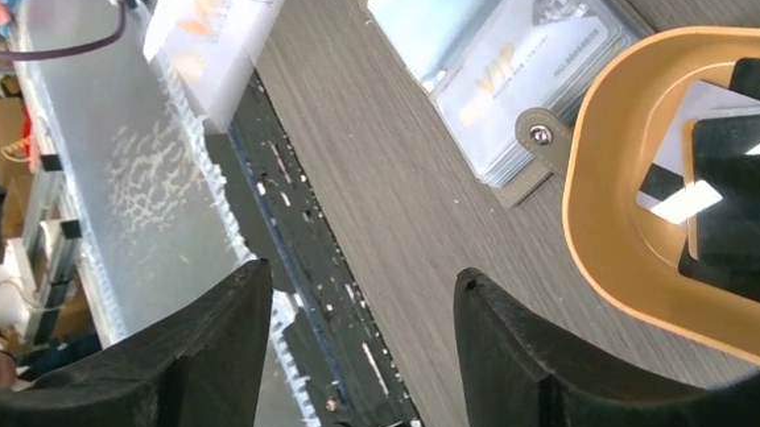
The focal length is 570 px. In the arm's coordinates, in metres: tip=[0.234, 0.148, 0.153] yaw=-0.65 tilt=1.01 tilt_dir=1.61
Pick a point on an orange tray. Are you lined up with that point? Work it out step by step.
Orange tray: at (624, 245)
Where the gripper would land if it went straight down: (555, 225)
Gap right in the picture ≈ 0.016 m
Gap up in the picture ≈ -0.010 m
Picture right, in the arm's axes = (cos(yaw), sin(yaw)) = (cos(-0.65), sin(-0.65)) = (0.796, -0.605)
Picture up, in the arm's axes = (-sin(yaw), cos(yaw)) = (0.605, 0.796)
Move = gap right * picture right + gap up * picture up = 0.016 * (0.796, -0.605) + (-0.010) * (0.605, 0.796) = (0.007, -0.018) m
Goal = tip + move = (0.234, 0.148) + (0.007, -0.018) = (0.241, 0.130) m
Distance to move = sqrt(0.007^2 + (-0.018)^2) = 0.019 m
Lined up (within 0.02 m)? 0.019 < 0.02, so yes
